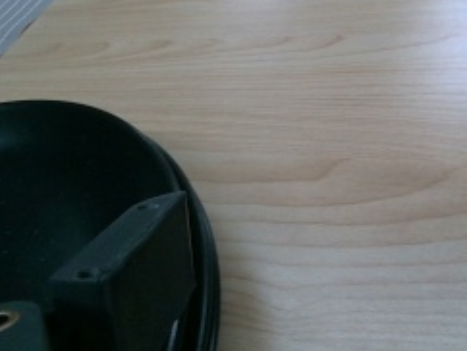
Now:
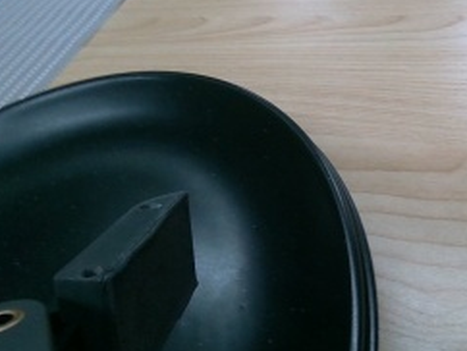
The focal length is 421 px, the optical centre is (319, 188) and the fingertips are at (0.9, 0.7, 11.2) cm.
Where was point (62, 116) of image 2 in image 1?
out of view
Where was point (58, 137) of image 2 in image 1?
out of view
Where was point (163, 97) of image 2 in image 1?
[42, 124]
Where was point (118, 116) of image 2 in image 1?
[0, 144]
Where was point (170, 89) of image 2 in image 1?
[49, 117]
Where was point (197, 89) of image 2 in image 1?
[73, 117]
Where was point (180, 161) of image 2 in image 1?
[57, 184]
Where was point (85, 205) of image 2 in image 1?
out of view
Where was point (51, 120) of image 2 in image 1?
out of view
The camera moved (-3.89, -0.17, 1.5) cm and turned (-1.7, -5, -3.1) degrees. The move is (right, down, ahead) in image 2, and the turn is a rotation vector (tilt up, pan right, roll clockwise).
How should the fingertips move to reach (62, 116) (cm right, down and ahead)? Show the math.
Same point in image 1: out of view, so can't triangulate
Depth by eye ~ 18.4 cm
Right of the camera = (x - centre x) * depth / focal length = (62 - 319) * 18.4 / 421 = -11.2 cm
Down from the camera = (y - centre y) * depth / focal length = (116 - 188) * 18.4 / 421 = -3.1 cm
From the fingertips = (right, down, depth) - fingertips = (-11.2, -3.1, 18.4) - (0.9, 0.7, 11.2) = (-12.1, -3.8, 7.2) cm
Between the fingers? no
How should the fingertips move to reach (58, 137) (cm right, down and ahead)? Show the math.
Same point in image 1: out of view, so can't triangulate
Depth by eye ~ 18.4 cm
Right of the camera = (x - centre x) * depth / focal length = (58 - 319) * 18.4 / 421 = -11.4 cm
Down from the camera = (y - centre y) * depth / focal length = (137 - 188) * 18.4 / 421 = -2.2 cm
From the fingertips = (right, down, depth) - fingertips = (-11.4, -2.2, 18.4) - (0.9, 0.7, 11.2) = (-12.3, -2.9, 7.2) cm
Between the fingers? no
